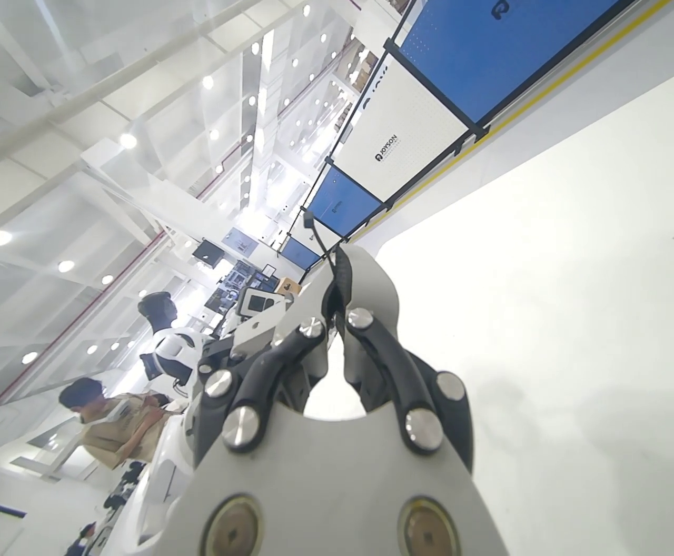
Query: what is distance of pixel 277,118 to the camera
Give it in metres. Reply in plain English.
Result: It's about 6.31 m away.
Query: Need depth of pixel 76,258 from the camera. Give it in metres. Reply in plain English.
Result: Close to 4.56 m.
Query: Looking at this photo, is pixel 285,14 or pixel 489,120 farther from where the picture was taken? Reply in plain English.
Result: The more distant is pixel 285,14.
Query: What depth would a depth sensor at the camera report for pixel 478,283 (metres)? Reply in plain English.
Result: I'd estimate 0.32 m.
Query: Of pixel 427,109 and pixel 233,28, which is a longer way from the camera? Reply in plain English.
Result: The more distant is pixel 233,28.
